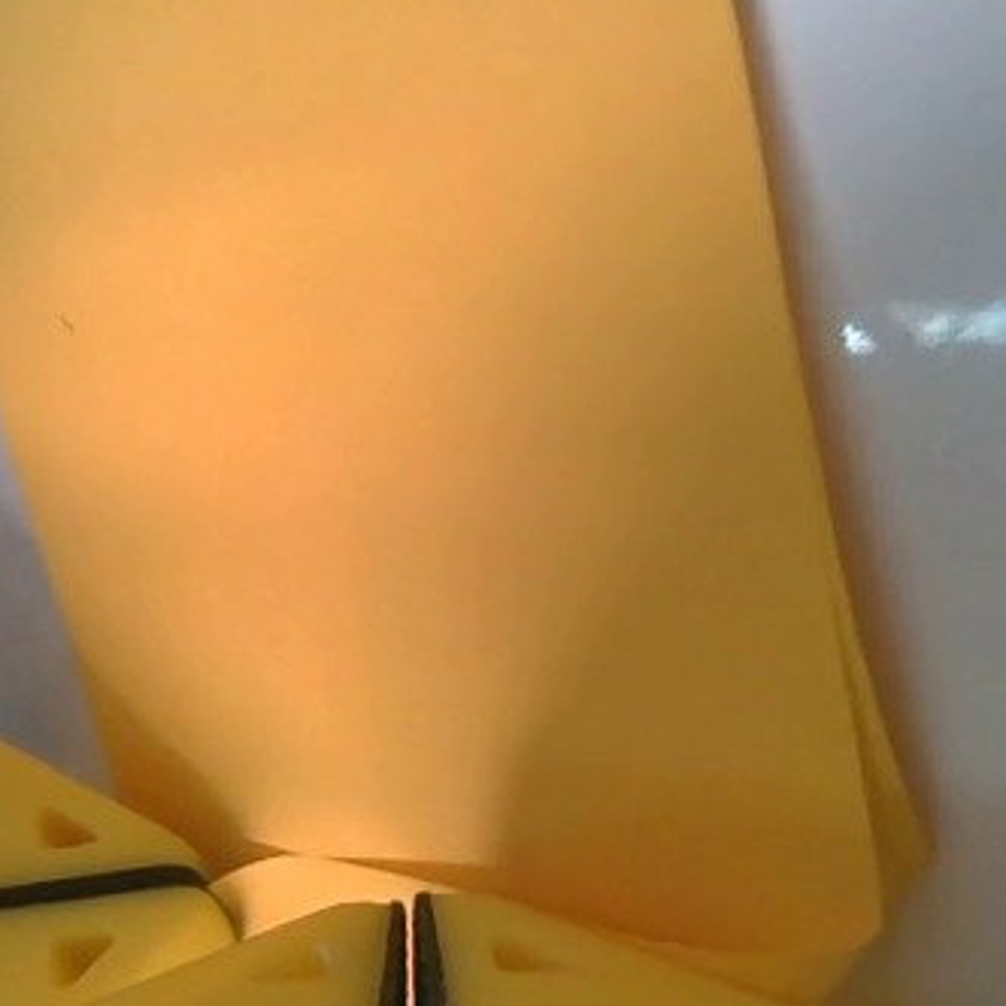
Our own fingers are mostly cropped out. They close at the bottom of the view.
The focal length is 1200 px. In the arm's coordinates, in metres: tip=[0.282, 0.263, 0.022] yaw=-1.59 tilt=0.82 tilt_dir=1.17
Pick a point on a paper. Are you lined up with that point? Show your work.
Paper: at (331, 98)
Spot straight below the gripper: (499, 912)
Error right in the image ≈ -0.014 m
Error up in the image ≈ 0.067 m
Image right, in the arm's axes = (cos(yaw), sin(yaw)) = (cos(-1.59), sin(-1.59)) = (-0.019, -1.000)
Image up, in the arm's axes = (-sin(yaw), cos(yaw)) = (1.000, -0.019)
Move = error right × image right + error up × image up = -0.014 × (-0.019, -1.000) + 0.067 × (1.000, -0.019) = (0.067, 0.013) m
New position = tip + move = (0.282, 0.263) + (0.067, 0.013) = (0.349, 0.276) m
Distance to move = √(0.067² + 0.013²) = 0.068 m
Lined up (within 0.02 m)? 0.068 ≥ 0.02, so no
